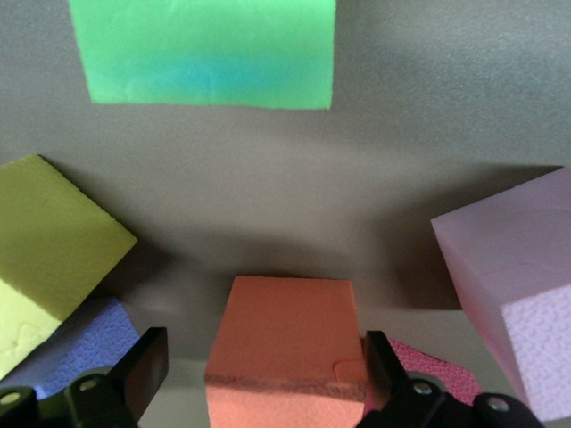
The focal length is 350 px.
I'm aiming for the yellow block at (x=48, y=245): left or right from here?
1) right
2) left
2)
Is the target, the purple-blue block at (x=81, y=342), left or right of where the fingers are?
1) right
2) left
2)
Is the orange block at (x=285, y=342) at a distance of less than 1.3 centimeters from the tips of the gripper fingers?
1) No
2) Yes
1)
